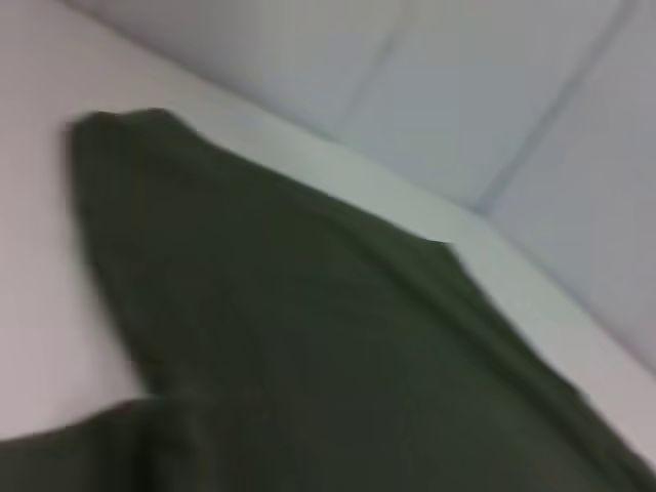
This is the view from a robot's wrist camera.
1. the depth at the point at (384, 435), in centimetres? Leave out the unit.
37.5
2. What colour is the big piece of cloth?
The cloth is a very dark green, close to black.
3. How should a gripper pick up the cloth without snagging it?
Pinch an edge gently and lift slowly.
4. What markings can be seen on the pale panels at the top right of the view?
Thin, darker straight lines run between the pale panels.
